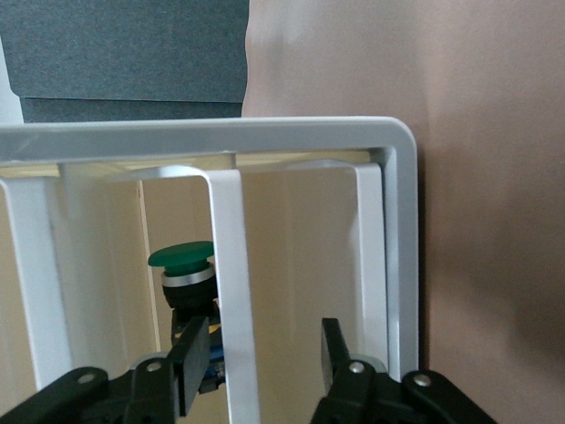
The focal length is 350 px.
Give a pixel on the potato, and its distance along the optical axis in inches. potato not visible
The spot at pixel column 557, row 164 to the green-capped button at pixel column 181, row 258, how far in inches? 6.4
